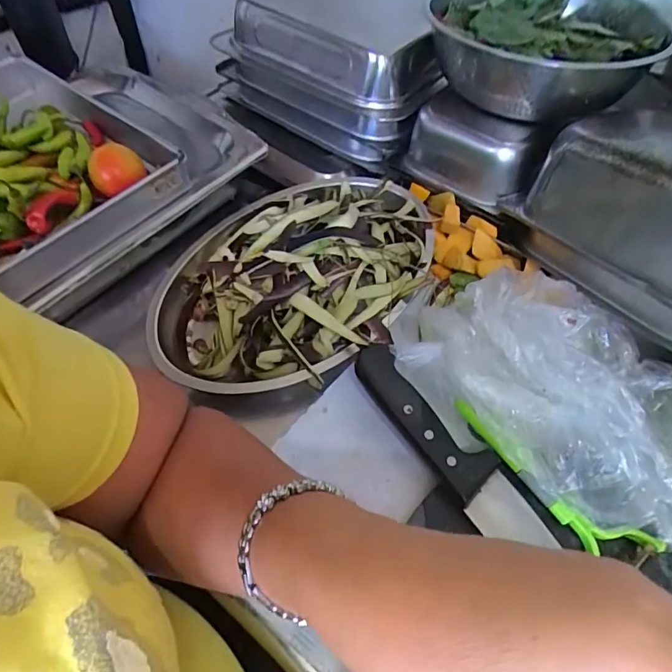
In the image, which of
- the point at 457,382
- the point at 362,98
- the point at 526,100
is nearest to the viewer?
the point at 457,382

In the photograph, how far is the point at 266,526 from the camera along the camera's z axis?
0.185m

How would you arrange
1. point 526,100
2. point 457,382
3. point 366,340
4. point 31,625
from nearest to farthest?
point 31,625, point 457,382, point 366,340, point 526,100

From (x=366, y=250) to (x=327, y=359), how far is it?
0.100 meters

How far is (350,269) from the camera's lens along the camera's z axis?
0.408m

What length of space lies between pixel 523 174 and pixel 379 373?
28.3 centimetres

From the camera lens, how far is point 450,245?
50.4 cm

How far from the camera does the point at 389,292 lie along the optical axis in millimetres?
428

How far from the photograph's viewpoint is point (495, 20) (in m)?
0.539

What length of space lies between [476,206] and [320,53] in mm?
273

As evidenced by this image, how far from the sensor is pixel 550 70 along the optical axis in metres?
0.433

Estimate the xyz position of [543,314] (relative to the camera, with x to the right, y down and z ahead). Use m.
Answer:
(0.150, -0.015, 0.337)

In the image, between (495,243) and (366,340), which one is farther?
(495,243)

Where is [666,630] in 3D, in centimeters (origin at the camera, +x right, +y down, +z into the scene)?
(8.1, 7.2, 11.1)

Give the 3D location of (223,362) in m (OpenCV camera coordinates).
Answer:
(-0.098, 0.023, 0.415)

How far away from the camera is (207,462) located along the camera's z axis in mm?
244

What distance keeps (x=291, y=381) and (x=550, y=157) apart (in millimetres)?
324

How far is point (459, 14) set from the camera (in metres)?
0.568

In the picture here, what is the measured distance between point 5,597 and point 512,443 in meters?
0.283

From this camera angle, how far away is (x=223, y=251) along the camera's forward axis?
0.442 meters

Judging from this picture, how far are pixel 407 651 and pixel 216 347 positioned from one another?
338 mm

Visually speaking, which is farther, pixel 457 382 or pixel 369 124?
pixel 369 124

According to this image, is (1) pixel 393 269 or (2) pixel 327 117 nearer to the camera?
(1) pixel 393 269
